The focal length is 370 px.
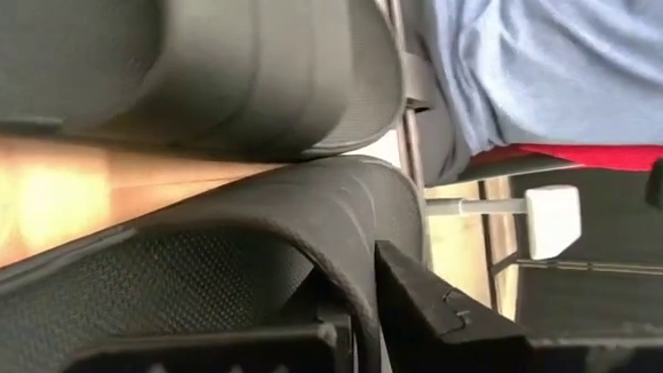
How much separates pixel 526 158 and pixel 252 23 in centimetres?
78.5

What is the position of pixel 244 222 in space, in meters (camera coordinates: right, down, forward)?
(-0.018, 0.007, 0.075)

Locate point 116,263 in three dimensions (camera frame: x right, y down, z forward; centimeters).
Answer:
(-5.7, 2.0, 9.6)

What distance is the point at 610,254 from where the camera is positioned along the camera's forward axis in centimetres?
164.2

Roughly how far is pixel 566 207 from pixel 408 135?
1.593 ft

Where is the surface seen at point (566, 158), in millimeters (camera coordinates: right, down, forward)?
(430, -51, 673)

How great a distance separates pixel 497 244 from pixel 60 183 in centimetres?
207.7

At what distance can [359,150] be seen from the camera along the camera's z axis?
17.1 cm

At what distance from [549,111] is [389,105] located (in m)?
0.524

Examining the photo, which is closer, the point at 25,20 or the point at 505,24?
the point at 25,20

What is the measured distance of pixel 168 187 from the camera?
0.404 ft

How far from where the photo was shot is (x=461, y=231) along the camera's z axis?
1703 millimetres

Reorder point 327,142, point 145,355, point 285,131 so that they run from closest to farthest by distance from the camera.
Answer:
point 145,355 → point 285,131 → point 327,142

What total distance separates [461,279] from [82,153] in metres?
1.765

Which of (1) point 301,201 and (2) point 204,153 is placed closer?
(1) point 301,201

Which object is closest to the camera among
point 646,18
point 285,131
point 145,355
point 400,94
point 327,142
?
point 145,355

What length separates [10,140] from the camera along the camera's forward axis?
0.317 ft

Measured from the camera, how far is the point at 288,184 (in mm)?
109

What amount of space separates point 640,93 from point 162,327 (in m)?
0.684

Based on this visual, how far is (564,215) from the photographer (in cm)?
56.0

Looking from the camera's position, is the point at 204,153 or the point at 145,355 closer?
the point at 145,355

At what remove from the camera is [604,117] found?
0.573 m

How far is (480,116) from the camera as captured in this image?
0.593 meters
